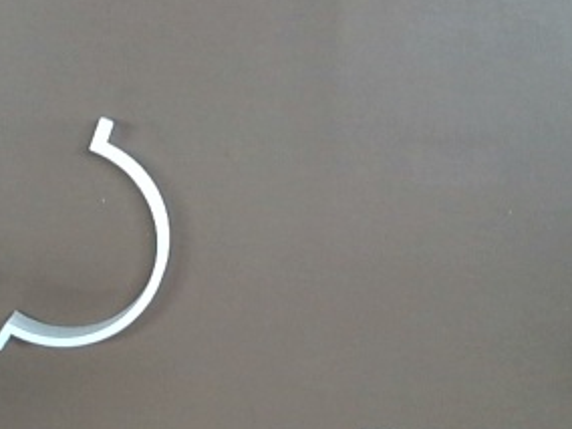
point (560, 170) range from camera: 0.613 m
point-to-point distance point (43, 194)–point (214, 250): 0.139 m
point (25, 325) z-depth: 0.591 m
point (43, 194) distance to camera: 0.587 m
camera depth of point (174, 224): 0.598 m
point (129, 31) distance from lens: 0.575 m
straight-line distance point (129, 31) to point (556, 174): 0.338 m
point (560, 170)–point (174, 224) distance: 0.293 m
